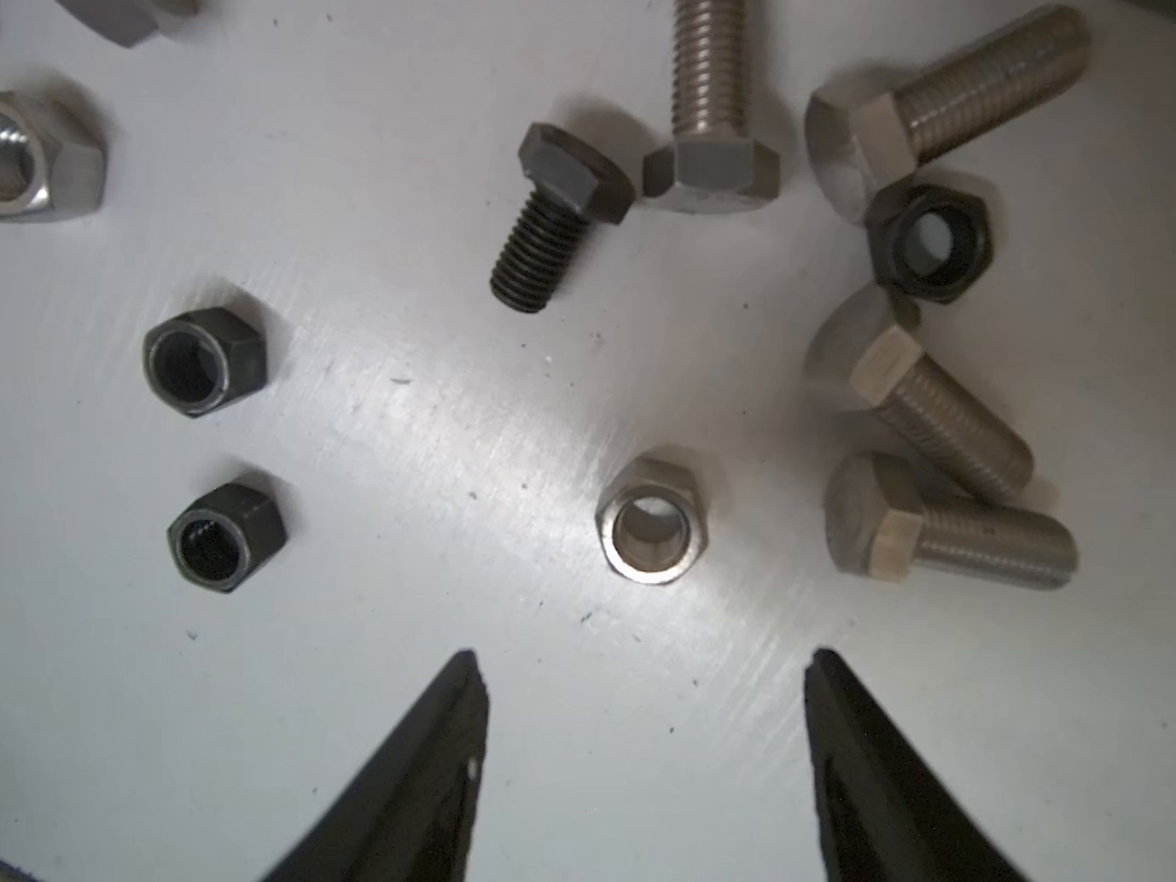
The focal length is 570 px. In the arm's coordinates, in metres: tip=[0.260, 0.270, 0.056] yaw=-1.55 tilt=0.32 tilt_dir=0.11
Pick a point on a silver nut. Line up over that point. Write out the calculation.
Silver nut: at (652, 517)
Going straight down, the gripper lands at: (641, 578)
Gap right in the picture: about 0.002 m
Gap up in the picture: about 0.011 m
Picture right, in the arm's axes = (cos(yaw), sin(yaw)) = (cos(-1.55), sin(-1.55)) = (0.021, -1.000)
Picture up, in the arm's axes = (-sin(yaw), cos(yaw)) = (1.000, 0.021)
Move = gap right * picture right + gap up * picture up = 0.002 * (0.021, -1.000) + 0.011 * (1.000, 0.021) = (0.011, -0.002) m
Goal = tip + move = (0.260, 0.270) + (0.011, -0.002) = (0.271, 0.268) m
Length of the move = sqrt(0.011^2 + (-0.002)^2) = 0.011 m
Lined up already (within 0.02 m)? 0.011 < 0.02, so yes
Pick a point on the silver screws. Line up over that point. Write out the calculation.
Silver screws: at (959, 535)
Going straight down, the gripper lands at: (641, 578)
Gap right in the picture: about 0.066 m
Gap up in the picture: about 0.015 m
Picture right, in the arm's axes = (cos(yaw), sin(yaw)) = (cos(-1.55), sin(-1.55)) = (0.021, -1.000)
Picture up, in the arm's axes = (-sin(yaw), cos(yaw)) = (1.000, 0.021)
Move = gap right * picture right + gap up * picture up = 0.066 * (0.021, -1.000) + 0.015 * (1.000, 0.021) = (0.016, -0.066) m
Goal = tip + move = (0.260, 0.270) + (0.016, -0.066) = (0.276, 0.204) m
Length of the move = sqrt(0.016^2 + (-0.066)^2) = 0.068 m
Lined up already (within 0.02 m)? 0.068 >= 0.02, so no
